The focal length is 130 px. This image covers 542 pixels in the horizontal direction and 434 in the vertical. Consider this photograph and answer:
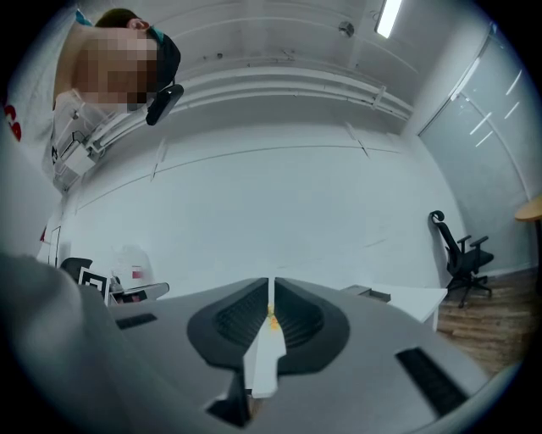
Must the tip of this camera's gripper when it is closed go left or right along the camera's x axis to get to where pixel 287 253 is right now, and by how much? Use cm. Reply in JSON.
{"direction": "right", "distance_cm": 9.7}

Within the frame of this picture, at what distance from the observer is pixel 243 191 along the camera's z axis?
2.599 ft

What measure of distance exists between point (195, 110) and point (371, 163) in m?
1.945

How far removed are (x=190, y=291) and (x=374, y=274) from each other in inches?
44.78

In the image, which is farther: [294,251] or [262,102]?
[262,102]

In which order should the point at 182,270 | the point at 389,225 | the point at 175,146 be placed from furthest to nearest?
the point at 175,146 → the point at 389,225 → the point at 182,270

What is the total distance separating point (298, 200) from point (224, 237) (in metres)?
0.499

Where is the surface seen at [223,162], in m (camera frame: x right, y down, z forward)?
(-0.342, -0.389, 0.857)

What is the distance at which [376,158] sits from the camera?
1.013m

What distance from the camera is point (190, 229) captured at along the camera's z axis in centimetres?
69.1

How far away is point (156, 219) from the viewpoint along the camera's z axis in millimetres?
691

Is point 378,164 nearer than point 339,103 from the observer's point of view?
Yes

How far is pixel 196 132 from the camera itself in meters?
0.967

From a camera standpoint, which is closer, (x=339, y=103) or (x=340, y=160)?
(x=340, y=160)

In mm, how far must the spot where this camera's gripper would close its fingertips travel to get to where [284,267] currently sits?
606

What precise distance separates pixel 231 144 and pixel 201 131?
15.16 inches

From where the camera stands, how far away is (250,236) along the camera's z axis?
707mm

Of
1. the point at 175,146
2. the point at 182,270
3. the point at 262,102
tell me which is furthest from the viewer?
the point at 262,102

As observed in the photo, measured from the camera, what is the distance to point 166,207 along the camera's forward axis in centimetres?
72.2

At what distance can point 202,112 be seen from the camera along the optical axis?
1.075m

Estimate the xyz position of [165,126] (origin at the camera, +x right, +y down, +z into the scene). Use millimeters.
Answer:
(-1153, -976, 988)

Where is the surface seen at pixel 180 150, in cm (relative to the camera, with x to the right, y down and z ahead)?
(-77.4, -56.2, 89.3)

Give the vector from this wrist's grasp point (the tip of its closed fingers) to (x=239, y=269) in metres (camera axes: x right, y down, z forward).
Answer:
(-0.164, 0.235, 0.537)

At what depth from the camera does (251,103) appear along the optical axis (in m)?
1.143

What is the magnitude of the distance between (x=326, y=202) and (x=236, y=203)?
0.578 m

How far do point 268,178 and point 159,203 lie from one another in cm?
78.7

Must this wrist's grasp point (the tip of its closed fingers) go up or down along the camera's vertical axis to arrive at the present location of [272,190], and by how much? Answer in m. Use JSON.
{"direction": "up", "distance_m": 0.218}
